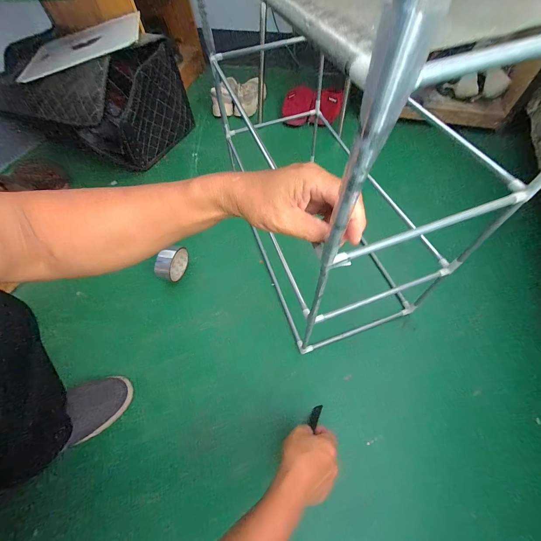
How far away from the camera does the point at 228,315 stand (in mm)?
662

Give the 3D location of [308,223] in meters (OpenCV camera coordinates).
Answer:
(0.037, -0.045, 0.251)

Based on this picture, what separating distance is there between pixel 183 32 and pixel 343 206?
146.8 cm

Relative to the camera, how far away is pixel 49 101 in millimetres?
764

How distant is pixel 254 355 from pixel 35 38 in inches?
56.51

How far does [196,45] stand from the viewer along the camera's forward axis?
4.080 ft

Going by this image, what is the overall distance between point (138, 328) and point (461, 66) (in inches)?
28.18

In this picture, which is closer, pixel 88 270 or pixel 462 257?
pixel 88 270

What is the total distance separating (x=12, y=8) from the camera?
897 mm

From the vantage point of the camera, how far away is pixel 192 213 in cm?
28.0

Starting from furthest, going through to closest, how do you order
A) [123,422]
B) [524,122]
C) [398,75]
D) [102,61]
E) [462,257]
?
1. [524,122]
2. [102,61]
3. [123,422]
4. [462,257]
5. [398,75]

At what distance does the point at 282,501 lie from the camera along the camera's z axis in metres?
0.305

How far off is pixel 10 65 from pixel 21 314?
130.0cm

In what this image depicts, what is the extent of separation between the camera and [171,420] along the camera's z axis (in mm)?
521

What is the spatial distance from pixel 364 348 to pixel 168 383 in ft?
1.833

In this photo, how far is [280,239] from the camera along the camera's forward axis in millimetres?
716

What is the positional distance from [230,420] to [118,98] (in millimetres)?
943

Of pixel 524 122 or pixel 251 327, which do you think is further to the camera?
pixel 524 122

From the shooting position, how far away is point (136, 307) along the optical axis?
0.674 meters

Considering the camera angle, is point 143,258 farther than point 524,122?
No

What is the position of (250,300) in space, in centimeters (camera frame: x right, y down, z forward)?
(-5.4, 7.9, 67.8)

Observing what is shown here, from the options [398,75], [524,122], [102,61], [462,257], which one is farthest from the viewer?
[524,122]

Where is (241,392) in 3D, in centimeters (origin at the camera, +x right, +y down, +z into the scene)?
(-6.1, 25.7, 54.1)
